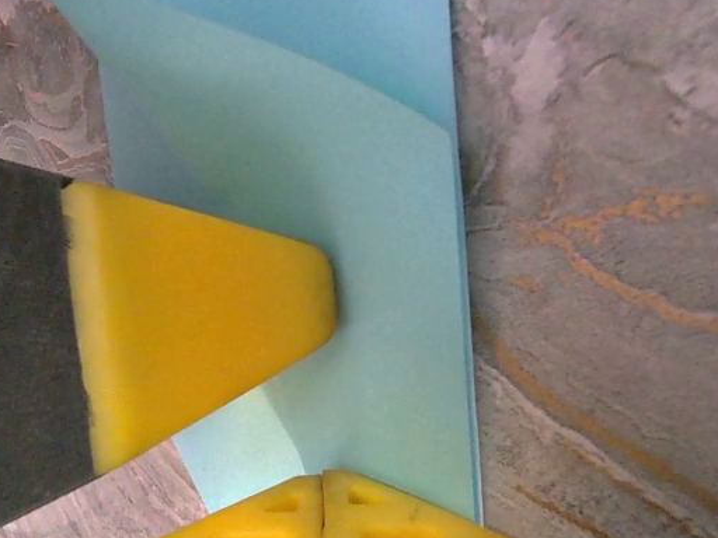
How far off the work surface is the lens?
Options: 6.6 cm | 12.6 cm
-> 6.6 cm
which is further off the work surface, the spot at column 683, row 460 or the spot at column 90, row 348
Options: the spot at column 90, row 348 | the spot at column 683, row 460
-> the spot at column 90, row 348
